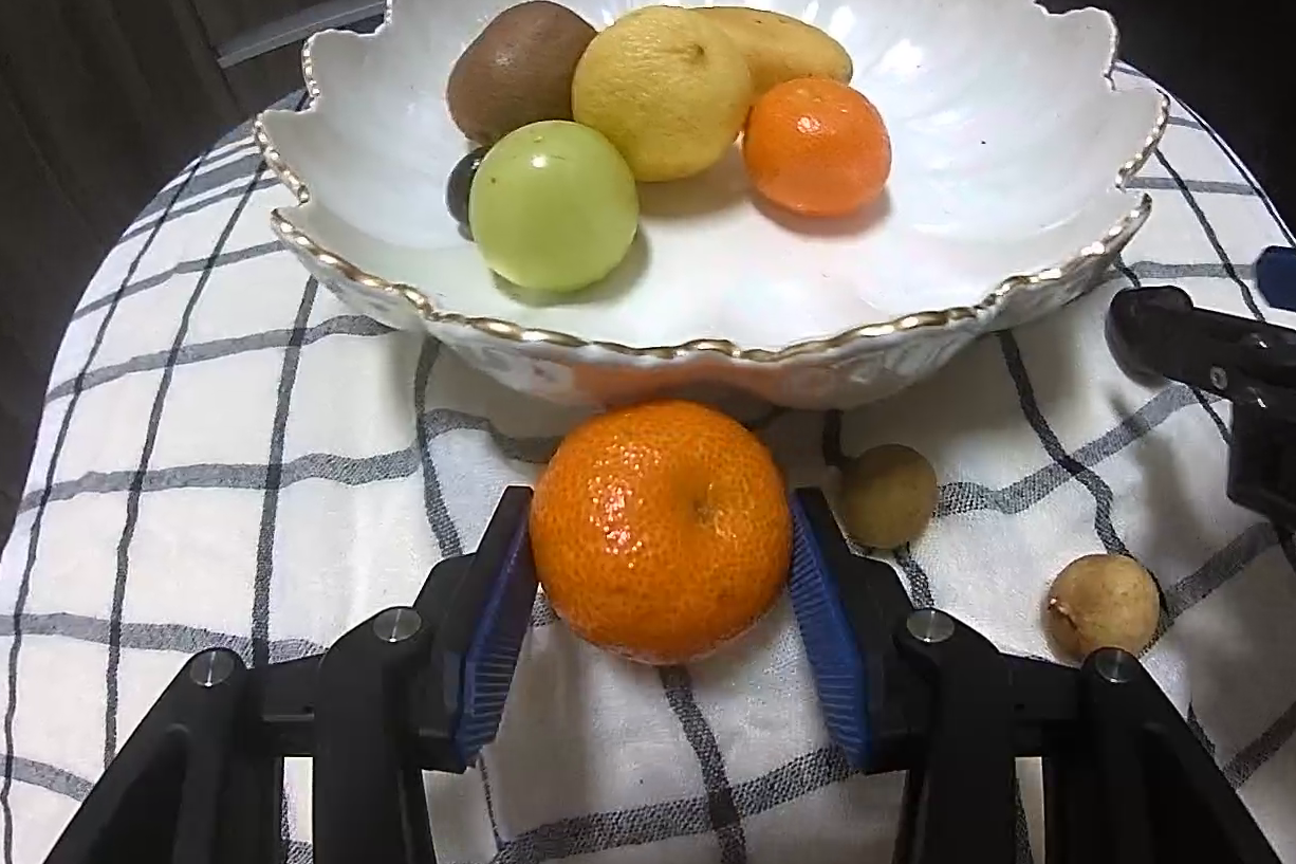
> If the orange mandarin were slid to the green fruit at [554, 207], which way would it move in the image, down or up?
up
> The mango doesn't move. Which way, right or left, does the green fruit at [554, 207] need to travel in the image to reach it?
right
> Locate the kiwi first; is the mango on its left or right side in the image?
right
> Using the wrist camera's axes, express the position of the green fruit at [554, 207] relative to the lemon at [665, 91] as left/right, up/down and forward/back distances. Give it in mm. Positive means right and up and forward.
-29, -35, -7
